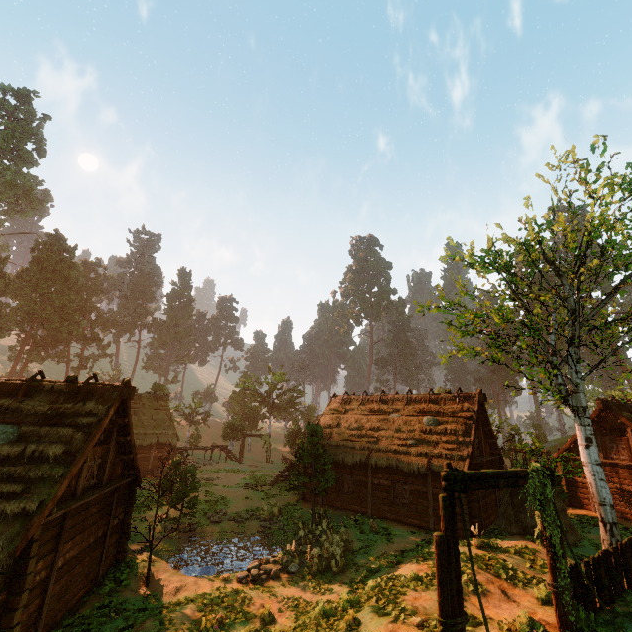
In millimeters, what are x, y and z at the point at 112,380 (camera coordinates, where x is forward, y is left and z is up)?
(61859, 39462, -12554)

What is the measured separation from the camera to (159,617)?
33.8 feet

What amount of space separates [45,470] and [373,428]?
18.7 metres

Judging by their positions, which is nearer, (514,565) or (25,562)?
(25,562)

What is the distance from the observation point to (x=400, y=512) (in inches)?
751

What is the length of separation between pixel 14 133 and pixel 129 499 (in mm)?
76646

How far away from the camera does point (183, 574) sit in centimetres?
1446

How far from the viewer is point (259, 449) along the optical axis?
5808cm

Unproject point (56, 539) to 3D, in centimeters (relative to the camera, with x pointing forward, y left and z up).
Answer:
(999, 813, -703)

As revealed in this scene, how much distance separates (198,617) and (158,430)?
24064mm

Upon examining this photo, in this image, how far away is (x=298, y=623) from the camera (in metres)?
10.1

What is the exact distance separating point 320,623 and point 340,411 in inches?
685

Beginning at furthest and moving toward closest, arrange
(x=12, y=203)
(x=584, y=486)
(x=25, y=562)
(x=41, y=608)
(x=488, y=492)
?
(x=12, y=203), (x=584, y=486), (x=488, y=492), (x=41, y=608), (x=25, y=562)

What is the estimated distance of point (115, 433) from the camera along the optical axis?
45.9 feet

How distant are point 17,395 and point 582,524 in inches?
1245

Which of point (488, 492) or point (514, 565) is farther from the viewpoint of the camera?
point (488, 492)

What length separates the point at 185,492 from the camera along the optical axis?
62.1 feet

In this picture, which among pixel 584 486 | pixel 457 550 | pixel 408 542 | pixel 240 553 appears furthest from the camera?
pixel 584 486

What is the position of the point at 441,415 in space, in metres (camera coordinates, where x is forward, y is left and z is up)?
(21.36, -8.41, -6.70)

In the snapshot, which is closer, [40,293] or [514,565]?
[514,565]

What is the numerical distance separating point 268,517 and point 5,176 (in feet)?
214

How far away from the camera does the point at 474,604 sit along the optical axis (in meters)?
9.14

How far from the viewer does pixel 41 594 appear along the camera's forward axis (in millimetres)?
9528
